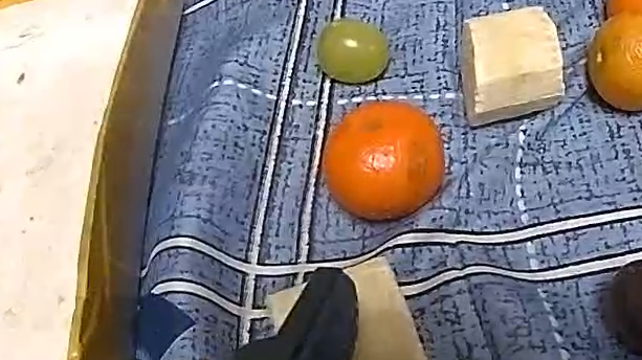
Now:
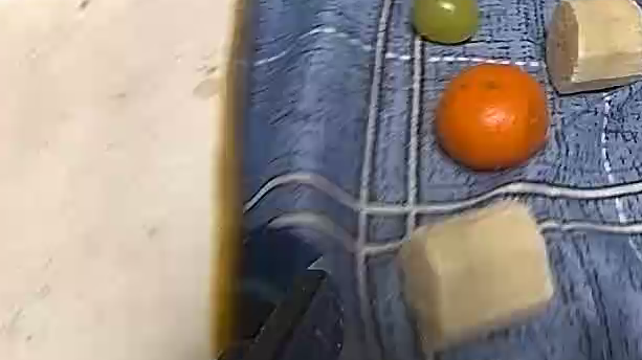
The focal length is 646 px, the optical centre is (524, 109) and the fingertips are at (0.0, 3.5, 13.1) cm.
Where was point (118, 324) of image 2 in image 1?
out of view
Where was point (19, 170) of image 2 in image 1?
out of view
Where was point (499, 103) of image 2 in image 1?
[381, 144]
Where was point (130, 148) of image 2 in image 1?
[48, 217]
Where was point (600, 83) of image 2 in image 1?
[513, 109]
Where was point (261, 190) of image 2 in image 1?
[150, 256]
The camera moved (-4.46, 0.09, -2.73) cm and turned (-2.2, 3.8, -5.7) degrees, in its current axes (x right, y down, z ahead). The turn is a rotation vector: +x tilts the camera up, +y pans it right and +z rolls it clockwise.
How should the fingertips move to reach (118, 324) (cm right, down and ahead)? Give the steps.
Same point in image 1: out of view, so can't triangulate
Estimated depth ≈ 15.5 cm
Right of the camera ≈ -12.0 cm
Down from the camera ≈ 6.3 cm
From the fingertips = (right, down, depth) − fingertips = (-12.0, 6.3, 15.5) − (0.0, 3.5, 13.1) = (-12.0, 2.8, 2.4) cm
Between the fingers? no
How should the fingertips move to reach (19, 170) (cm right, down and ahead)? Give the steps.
Same point in image 1: out of view, so can't triangulate
Estimated depth ≈ 18.4 cm
Right of the camera ≈ -18.7 cm
Down from the camera ≈ 2.2 cm
From the fingertips = (right, down, depth) − fingertips = (-18.7, 2.2, 18.4) − (0.0, 3.5, 13.1) = (-18.7, -1.3, 5.3) cm
Between the fingers? no
